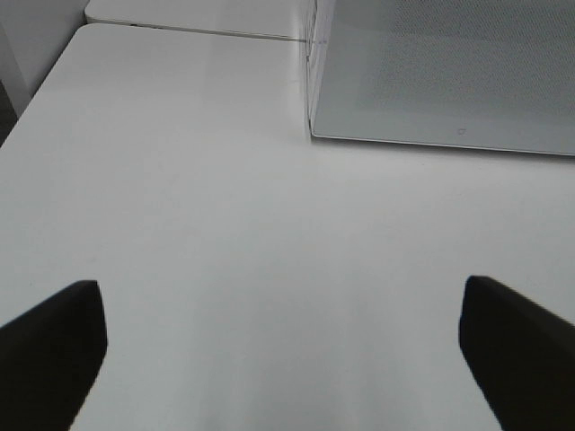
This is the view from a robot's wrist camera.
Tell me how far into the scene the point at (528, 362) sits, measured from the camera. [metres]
It's 0.093 metres away.
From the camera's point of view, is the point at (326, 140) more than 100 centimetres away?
no
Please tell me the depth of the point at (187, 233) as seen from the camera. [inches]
About 17.5 inches from the camera.
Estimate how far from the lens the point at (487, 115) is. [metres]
The depth is 0.508 metres.
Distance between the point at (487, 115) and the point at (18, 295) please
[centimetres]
About 50.9 centimetres.
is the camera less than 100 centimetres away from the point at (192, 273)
yes
